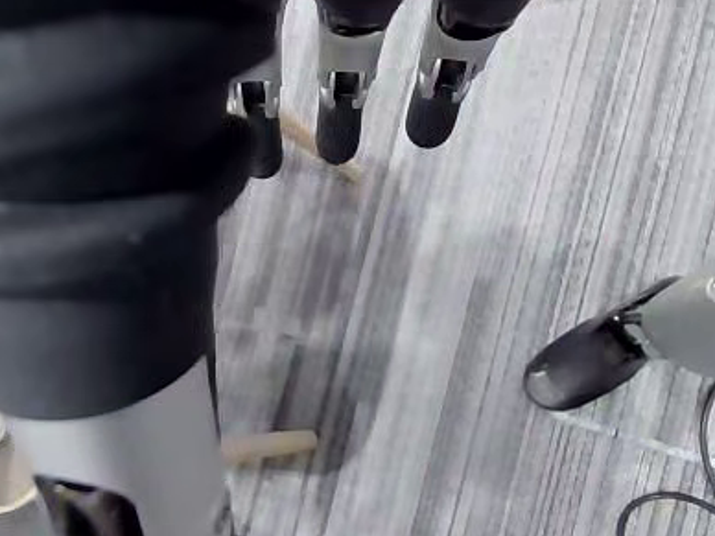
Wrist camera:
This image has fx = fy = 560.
What's the depth to the spot at pixel x=262, y=430 (cm)?
74.5 cm
So how far away from us is the spot at pixel x=653, y=175 in this picture (cm)?
60.9 cm
Which one is more in the foreground, the spot at pixel x=393, y=293 or the spot at pixel x=505, y=0?
the spot at pixel x=505, y=0
How far back from the lens is the spot at pixel x=638, y=448 (cm)?
59.0 cm
Depth reading at the spot at pixel x=546, y=32 (cm)?
66.4 cm
Let me check the distance from the spot at pixel x=262, y=430 to the spot at pixel x=546, y=32. Answer in cm.
61.5 cm
i need the depth for the spot at pixel x=328, y=229
Answer in cm.
73.9 cm
